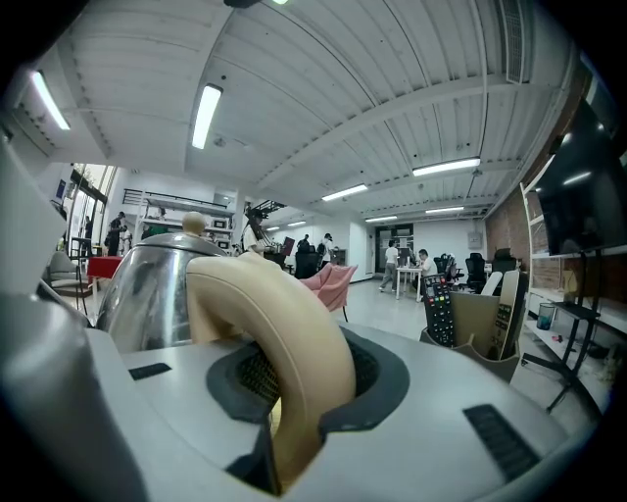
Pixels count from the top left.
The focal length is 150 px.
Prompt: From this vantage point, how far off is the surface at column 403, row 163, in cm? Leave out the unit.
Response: 252.9

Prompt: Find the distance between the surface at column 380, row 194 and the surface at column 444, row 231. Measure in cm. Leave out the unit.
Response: 278.5

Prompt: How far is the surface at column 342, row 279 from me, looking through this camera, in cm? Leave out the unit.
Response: 185.0

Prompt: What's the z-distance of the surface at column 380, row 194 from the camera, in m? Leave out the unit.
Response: 4.057

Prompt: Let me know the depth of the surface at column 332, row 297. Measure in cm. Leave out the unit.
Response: 173.2

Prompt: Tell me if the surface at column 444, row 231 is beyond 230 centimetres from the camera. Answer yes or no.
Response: Yes

